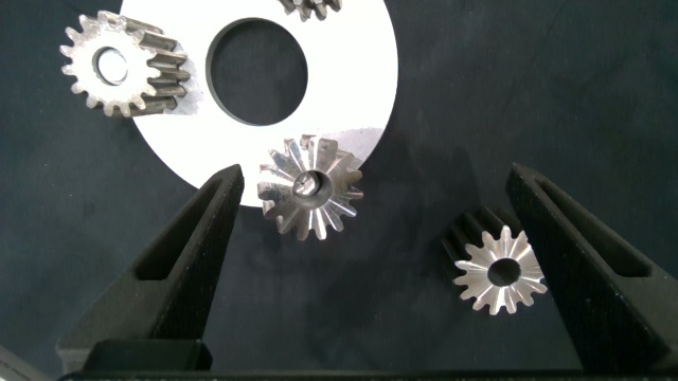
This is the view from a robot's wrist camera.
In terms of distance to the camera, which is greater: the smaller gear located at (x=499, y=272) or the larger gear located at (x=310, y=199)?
The smaller gear, it's more distant.
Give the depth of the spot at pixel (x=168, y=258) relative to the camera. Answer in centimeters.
About 8.5 cm.
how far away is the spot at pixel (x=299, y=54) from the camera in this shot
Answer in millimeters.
It's 170 mm away.
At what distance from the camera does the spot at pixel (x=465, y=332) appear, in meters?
Around 0.214 m.
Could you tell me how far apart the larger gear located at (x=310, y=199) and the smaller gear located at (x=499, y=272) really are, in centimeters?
I'd say 10.7 cm.
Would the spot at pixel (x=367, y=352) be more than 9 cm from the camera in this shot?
yep
